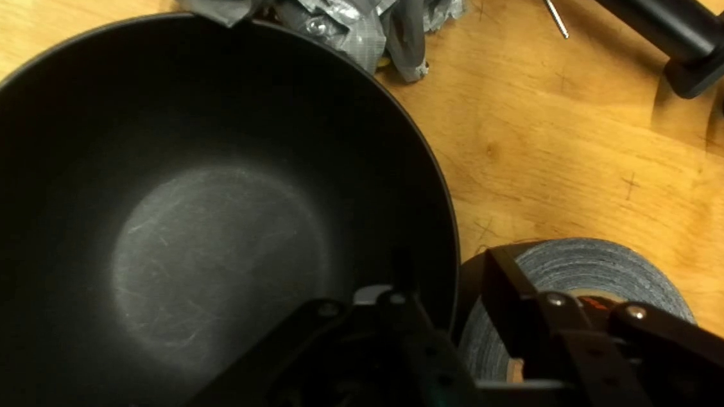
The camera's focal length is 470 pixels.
**Question:** Which sits further from the lens, the bowl near <220, 259> or point <439, 264>? Reply in plain English.
**Answer:** The bowl near <220, 259> lies farther out.

**Question:** Which sits further from the lens, point <211, 357> or point <40, 253>? Reply in plain English.
**Answer:** Point <211, 357> lies farther out.

**Question:** Which sits further from the lens, point <347, 78> or point <295, 391>? Reply in plain English.
**Answer:** Point <347, 78> lies farther out.

**Question:** Report the depth value at point <671, 244>. (in inches) Reply in plain English.
**Answer:** The depth is 11.0 inches.

**Question:** what depth is point <543, 195> at
(in inches) Reply in plain English.
**Answer:** The camera is 10.5 inches from point <543, 195>.

